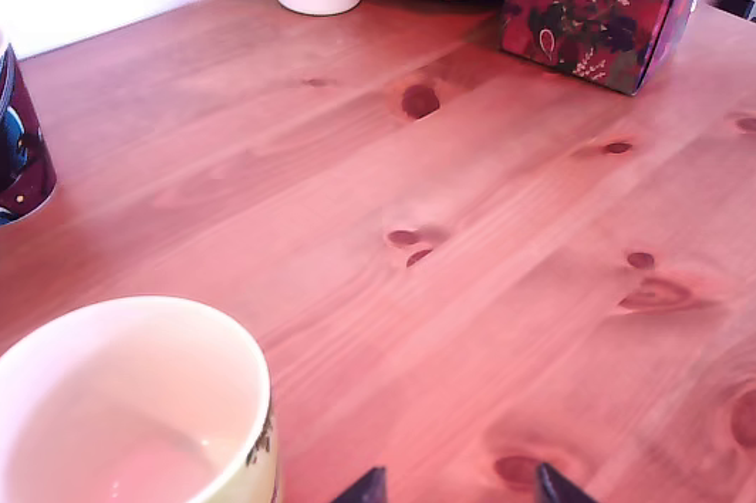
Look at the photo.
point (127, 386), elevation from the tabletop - 5.0 cm.
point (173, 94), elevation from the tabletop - 0.0 cm.
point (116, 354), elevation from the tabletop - 6.4 cm.
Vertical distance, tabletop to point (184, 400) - 3.9 cm.
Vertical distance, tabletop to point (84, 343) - 7.2 cm.
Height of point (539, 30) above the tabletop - 2.4 cm.
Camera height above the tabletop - 23.3 cm.
